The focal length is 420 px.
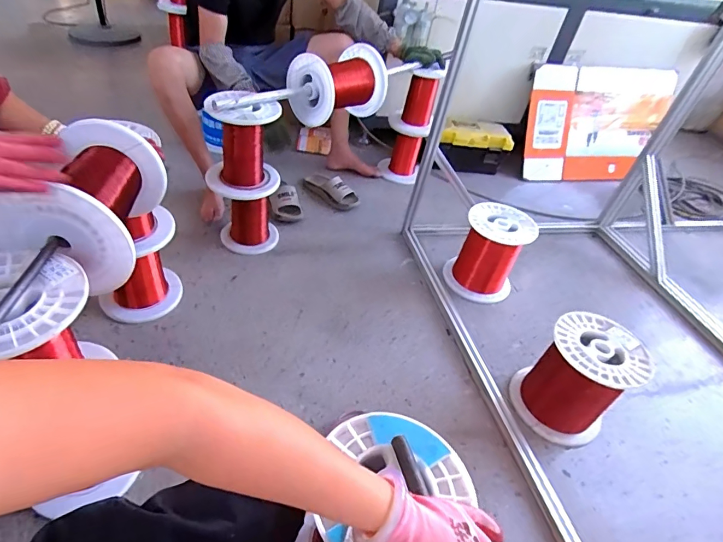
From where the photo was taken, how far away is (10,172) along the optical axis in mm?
488

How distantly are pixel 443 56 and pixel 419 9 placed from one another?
217 mm

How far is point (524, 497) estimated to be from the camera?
91.0 centimetres

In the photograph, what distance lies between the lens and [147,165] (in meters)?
0.728

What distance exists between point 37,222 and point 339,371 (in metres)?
0.710

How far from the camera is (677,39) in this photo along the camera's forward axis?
6.273ft

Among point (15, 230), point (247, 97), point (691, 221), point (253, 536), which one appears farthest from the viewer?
point (691, 221)

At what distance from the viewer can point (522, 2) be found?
1643 millimetres

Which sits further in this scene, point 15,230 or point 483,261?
point 483,261

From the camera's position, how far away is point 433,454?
0.485 meters

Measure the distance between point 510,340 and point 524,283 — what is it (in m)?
0.228

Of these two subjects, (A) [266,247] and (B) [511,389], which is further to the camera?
(A) [266,247]

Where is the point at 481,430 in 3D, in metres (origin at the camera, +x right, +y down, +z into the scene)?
(0.270, 0.368, 1.008)

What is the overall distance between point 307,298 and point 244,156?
433mm

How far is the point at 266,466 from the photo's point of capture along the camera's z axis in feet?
0.948

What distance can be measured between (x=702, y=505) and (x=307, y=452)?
3.546 feet

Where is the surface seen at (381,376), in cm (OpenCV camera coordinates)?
(4.6, 26.3, 107.1)

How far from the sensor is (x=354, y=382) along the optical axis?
1044mm

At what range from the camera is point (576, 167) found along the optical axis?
6.586 ft

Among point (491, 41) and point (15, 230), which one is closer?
point (15, 230)

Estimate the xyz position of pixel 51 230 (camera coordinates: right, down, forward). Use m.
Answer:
(-0.459, -0.060, 0.586)

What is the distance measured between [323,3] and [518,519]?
207.8 centimetres

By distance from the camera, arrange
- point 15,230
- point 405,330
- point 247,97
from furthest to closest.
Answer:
point 405,330
point 247,97
point 15,230
